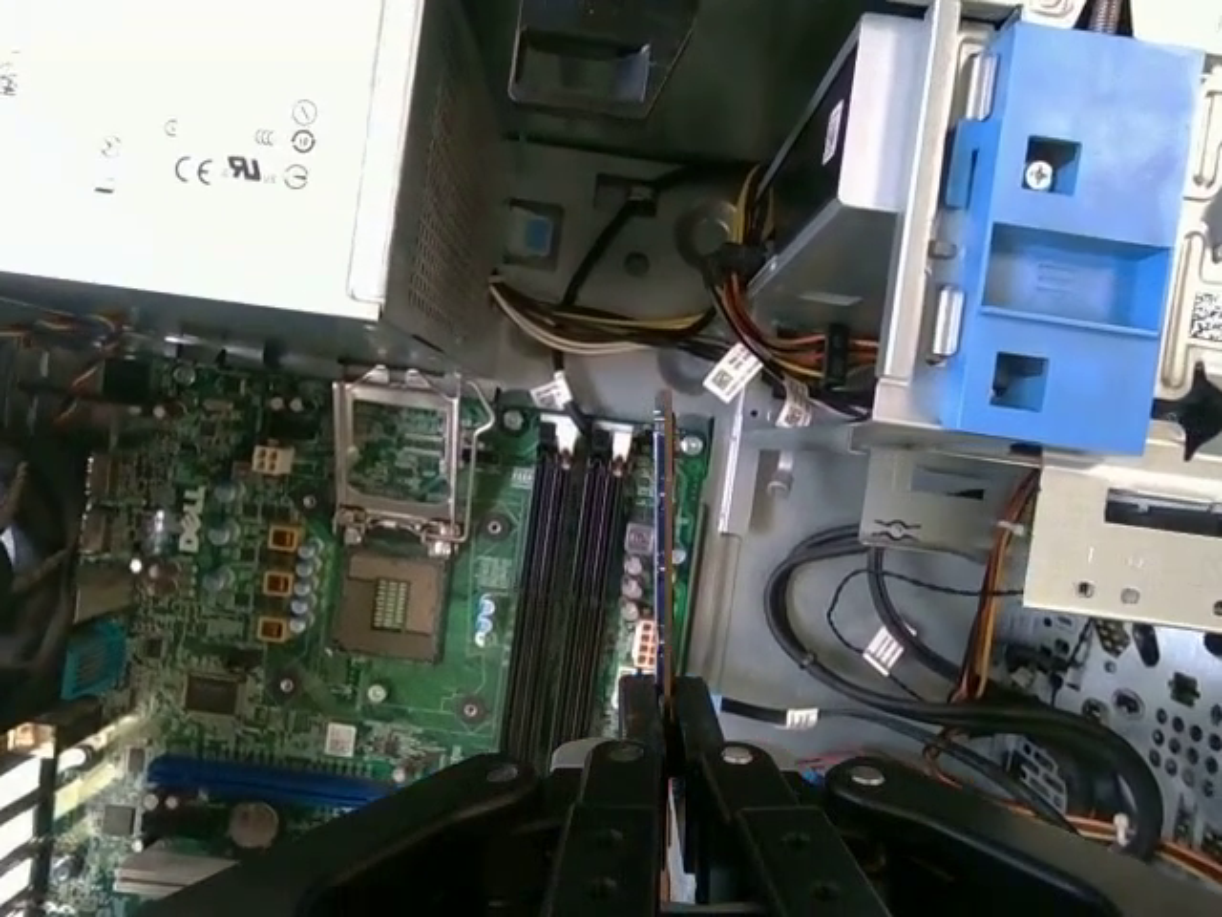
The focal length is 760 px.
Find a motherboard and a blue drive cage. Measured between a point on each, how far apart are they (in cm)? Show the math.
Motherboard: at (337, 577), depth ≈ 30.3 cm
Blue drive cage: at (1066, 180), depth ≈ 15.1 cm
Offset in the image plane ≈ 22.7 cm
Depth offset = 30.3 - 15.1 = 15.2 cm
Total distance = √(offset in the image plane² + depth offset²) = √(22.7² + 15.2²) = 27.3 cm
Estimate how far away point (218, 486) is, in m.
0.294
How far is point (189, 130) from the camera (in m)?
0.157
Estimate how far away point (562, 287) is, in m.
0.310
